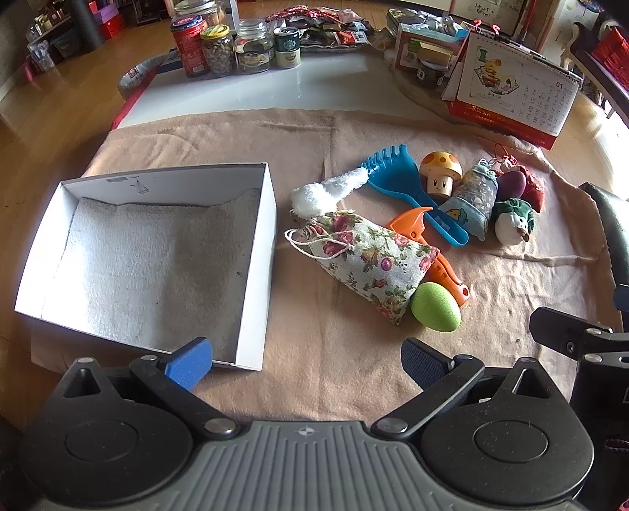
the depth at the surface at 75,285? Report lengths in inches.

It's roughly 12.6 inches from the lens.

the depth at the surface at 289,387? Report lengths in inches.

It's roughly 12.3 inches from the lens.

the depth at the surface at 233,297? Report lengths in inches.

It's roughly 12.4 inches from the lens.

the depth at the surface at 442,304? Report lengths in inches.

It's roughly 11.8 inches from the lens.

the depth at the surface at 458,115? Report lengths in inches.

It's roughly 17.3 inches from the lens.

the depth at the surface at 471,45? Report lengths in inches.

It's roughly 12.3 inches from the lens.

